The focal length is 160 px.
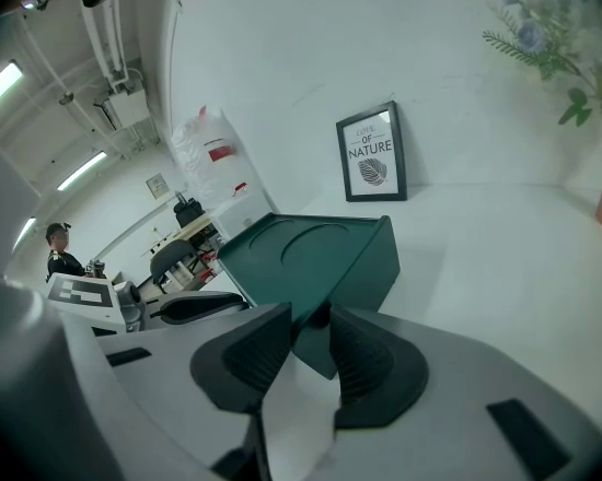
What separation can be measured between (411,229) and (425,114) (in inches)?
8.84

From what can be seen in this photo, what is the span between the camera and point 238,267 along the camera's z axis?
204mm

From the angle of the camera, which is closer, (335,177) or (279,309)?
(279,309)

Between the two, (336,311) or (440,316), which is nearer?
(336,311)

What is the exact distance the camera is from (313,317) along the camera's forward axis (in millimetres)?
108

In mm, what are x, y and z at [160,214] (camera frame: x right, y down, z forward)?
(-3628, -575, 3522)

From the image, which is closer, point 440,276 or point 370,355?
point 370,355

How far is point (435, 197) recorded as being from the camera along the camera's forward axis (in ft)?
0.83

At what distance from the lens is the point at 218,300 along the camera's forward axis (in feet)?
0.60

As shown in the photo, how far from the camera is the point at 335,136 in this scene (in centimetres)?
37.5

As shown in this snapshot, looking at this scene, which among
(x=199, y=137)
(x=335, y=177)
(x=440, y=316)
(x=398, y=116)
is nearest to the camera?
(x=440, y=316)

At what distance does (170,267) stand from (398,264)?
1.65 m

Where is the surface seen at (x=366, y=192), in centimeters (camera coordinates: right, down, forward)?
(15.1, -10.9, 35.4)

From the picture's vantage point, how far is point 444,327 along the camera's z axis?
0.365ft

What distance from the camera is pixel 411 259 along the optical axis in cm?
18.8

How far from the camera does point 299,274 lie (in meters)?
0.15

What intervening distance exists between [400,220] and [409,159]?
0.509 ft

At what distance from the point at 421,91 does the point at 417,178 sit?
0.598 feet

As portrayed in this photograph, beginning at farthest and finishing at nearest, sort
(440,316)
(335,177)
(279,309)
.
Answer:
(335,177)
(440,316)
(279,309)

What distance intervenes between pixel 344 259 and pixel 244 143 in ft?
2.64

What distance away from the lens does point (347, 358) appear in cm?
8.7

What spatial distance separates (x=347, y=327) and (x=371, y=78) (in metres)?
0.41

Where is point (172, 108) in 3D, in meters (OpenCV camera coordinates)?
(-1.509, -1.457, 1.273)
